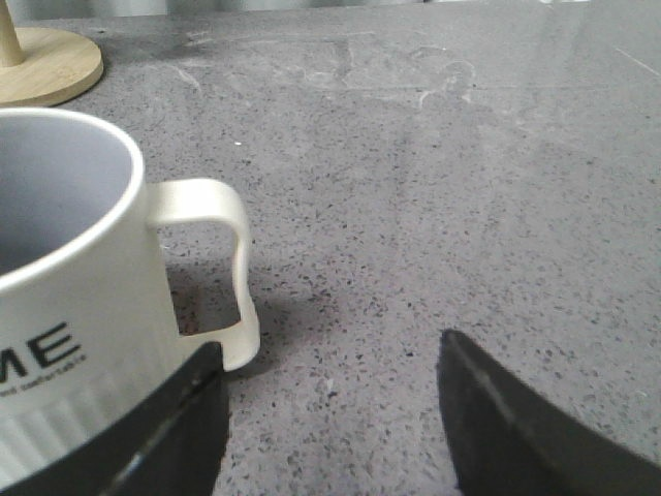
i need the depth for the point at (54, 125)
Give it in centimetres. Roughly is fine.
15 cm

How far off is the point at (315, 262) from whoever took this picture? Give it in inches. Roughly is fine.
10 in

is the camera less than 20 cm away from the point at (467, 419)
yes

